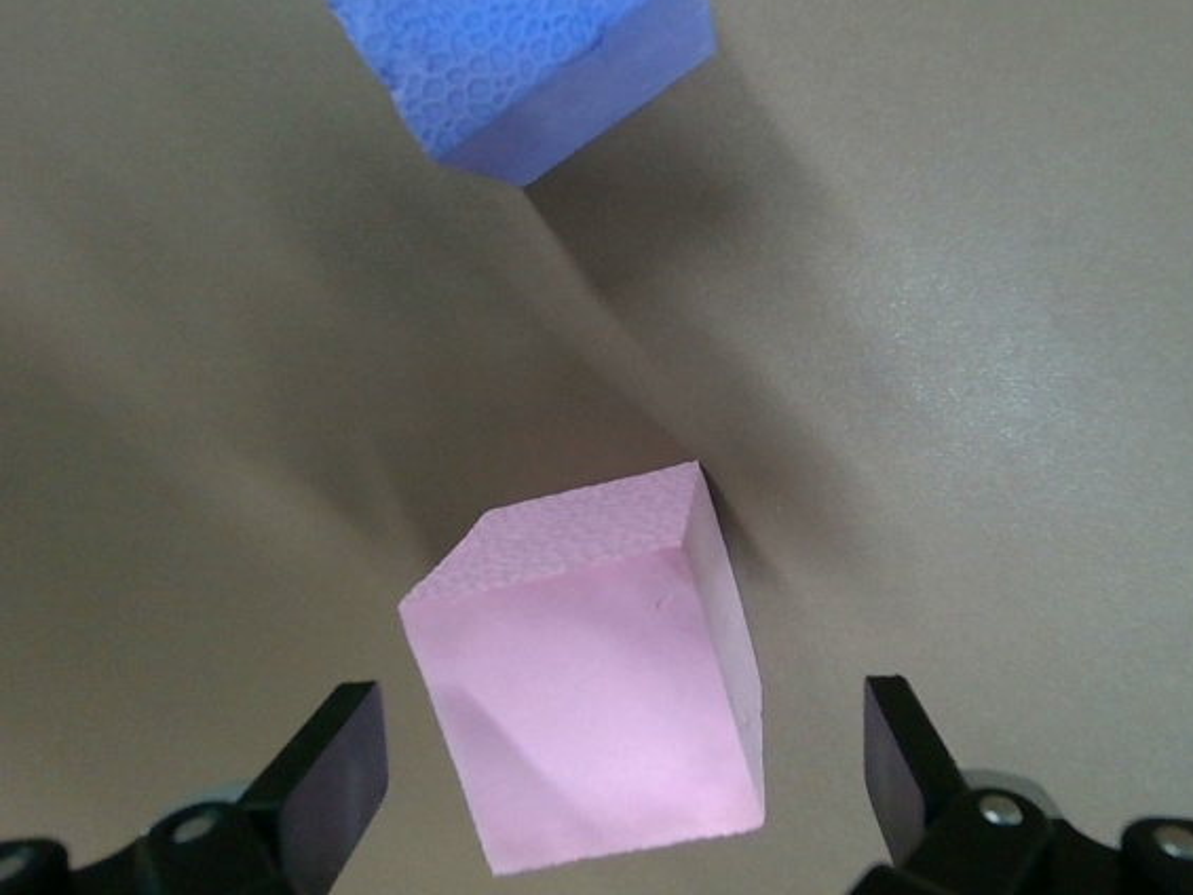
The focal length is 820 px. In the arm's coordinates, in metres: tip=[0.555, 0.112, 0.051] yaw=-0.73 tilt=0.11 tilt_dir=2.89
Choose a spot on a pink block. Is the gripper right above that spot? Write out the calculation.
Pink block: at (596, 703)
Going straight down, the gripper lands at: (627, 689)
Error right in the image ≈ -0.004 m
Error up in the image ≈ 0.002 m
Image right, in the arm's axes = (cos(yaw), sin(yaw)) = (cos(-0.73), sin(-0.73)) = (0.745, -0.667)
Image up, in the arm's axes = (-sin(yaw), cos(yaw)) = (0.667, 0.745)
Move = error right × image right + error up × image up = -0.004 × (0.745, -0.667) + 0.002 × (0.667, 0.745) = (-0.002, 0.004) m
Goal = tip + move = (0.555, 0.112) + (-0.002, 0.004) = (0.553, 0.116) m
Distance to move = √((-0.002)² + 0.004²) = 0.004 m
Lined up (within 0.02 m)? 0.004 < 0.02, so yes
